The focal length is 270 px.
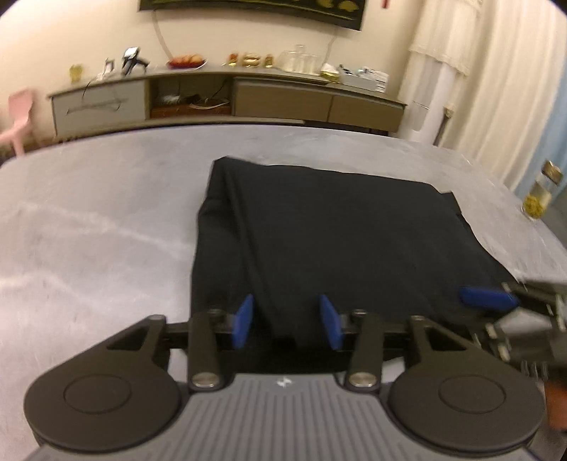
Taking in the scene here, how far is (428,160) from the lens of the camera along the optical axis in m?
0.522

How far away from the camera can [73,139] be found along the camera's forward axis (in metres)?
1.080

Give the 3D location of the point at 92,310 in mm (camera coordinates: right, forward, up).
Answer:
(-146, 155, -53)

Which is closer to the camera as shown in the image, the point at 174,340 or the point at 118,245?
the point at 174,340

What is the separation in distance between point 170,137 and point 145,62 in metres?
1.232

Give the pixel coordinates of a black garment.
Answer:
(337, 231)

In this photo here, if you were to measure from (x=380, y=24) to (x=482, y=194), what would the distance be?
173.6cm

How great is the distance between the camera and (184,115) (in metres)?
1.273

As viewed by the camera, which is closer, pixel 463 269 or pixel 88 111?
pixel 463 269

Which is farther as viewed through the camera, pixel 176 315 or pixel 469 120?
pixel 469 120

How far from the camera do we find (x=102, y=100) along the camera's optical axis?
3.292ft

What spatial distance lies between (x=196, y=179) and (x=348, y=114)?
1500 mm

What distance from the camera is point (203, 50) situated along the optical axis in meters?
1.273

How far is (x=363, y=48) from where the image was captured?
4.868 feet

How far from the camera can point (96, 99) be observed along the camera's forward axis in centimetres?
98.5

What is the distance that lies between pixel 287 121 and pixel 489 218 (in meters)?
1.314

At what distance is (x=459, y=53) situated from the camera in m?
1.174

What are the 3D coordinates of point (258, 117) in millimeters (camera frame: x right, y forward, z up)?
(-153, 1393, 704)

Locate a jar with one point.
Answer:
(538,202)
